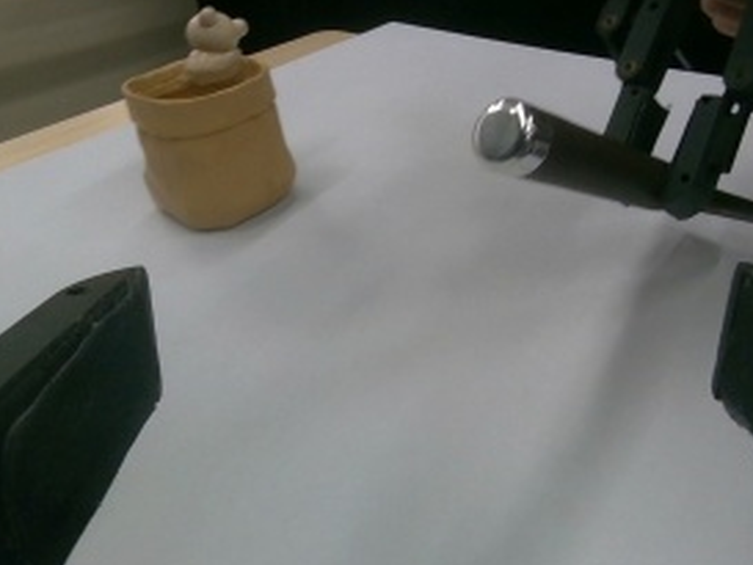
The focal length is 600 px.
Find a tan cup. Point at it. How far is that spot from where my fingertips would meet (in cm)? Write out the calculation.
Where the fingertips would meet: at (426, 291), depth ≈ 11.4 cm
Tan cup: at (219, 161), depth ≈ 31.1 cm
Forward = object depth − fingertip depth = 31.1 − 11.4 = 19.7 cm
Right of the fingertips ≈ -9.1 cm
Down from the fingertips ≈ -5.5 cm
Total distance = √(forward² + right² + down²) = √(19.7² + (-9.1)² + (-5.5)²) = 22.4 cm
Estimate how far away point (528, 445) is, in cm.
21.6
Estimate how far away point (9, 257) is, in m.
0.32
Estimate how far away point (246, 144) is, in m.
0.32
